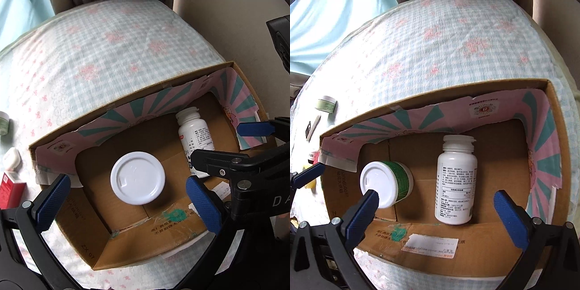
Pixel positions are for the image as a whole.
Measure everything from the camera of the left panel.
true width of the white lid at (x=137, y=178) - 6.9 centimeters
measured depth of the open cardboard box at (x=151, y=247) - 11.7 centimeters
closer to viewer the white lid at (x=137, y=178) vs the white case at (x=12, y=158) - The white lid
